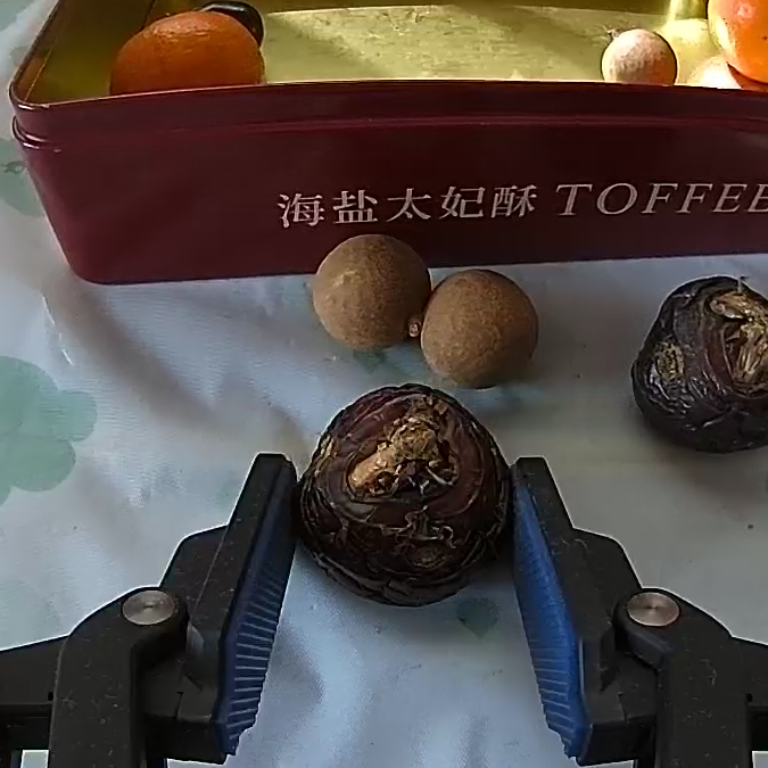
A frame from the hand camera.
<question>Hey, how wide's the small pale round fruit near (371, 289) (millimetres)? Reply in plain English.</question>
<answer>For the small pale round fruit near (371, 289), the width is 24 millimetres.</answer>
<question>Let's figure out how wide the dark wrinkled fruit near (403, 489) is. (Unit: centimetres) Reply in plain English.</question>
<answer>The width of the dark wrinkled fruit near (403, 489) is 3.5 centimetres.</answer>
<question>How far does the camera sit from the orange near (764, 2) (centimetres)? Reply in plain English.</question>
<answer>The depth of the orange near (764, 2) is 15.2 centimetres.</answer>
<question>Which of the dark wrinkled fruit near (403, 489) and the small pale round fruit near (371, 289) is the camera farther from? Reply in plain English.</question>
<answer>Depth comparison of the dark wrinkled fruit near (403, 489) and the small pale round fruit near (371, 289): the farther is the small pale round fruit.</answer>
